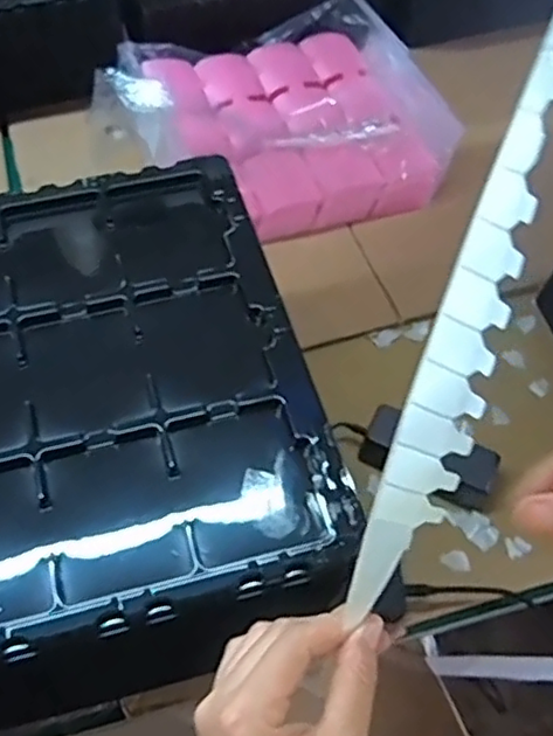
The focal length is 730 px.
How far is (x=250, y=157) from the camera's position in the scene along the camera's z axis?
0.917 metres

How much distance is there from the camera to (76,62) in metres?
1.016

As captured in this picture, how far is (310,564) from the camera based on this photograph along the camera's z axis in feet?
1.423

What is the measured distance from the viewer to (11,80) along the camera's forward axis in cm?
101.6

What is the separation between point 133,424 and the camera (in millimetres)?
462

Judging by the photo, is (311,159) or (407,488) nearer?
(407,488)

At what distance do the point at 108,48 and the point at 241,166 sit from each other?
29.5 centimetres

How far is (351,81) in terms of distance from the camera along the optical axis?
1037 mm

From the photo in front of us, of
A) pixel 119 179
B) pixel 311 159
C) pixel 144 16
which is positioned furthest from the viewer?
pixel 144 16

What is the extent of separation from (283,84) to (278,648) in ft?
2.831

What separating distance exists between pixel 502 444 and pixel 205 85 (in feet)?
2.031

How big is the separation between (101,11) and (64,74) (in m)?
0.108

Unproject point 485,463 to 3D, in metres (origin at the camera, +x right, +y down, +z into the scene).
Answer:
(0.208, 0.095, 0.752)

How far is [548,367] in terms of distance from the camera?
88.0 centimetres

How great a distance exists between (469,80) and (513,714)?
1061 millimetres

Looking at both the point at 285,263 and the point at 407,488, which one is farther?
the point at 285,263

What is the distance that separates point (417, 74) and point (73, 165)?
19.27 inches

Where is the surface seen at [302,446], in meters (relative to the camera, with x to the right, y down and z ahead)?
(0.016, 0.050, 0.470)

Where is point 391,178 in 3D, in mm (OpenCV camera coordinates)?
(141, -238, 925)

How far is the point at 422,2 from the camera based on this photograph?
3.674 feet

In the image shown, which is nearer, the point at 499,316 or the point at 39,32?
the point at 499,316

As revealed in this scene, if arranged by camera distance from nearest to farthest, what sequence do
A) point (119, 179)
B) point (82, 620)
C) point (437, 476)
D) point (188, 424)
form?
point (437, 476)
point (82, 620)
point (188, 424)
point (119, 179)

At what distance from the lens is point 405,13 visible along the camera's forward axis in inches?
44.51
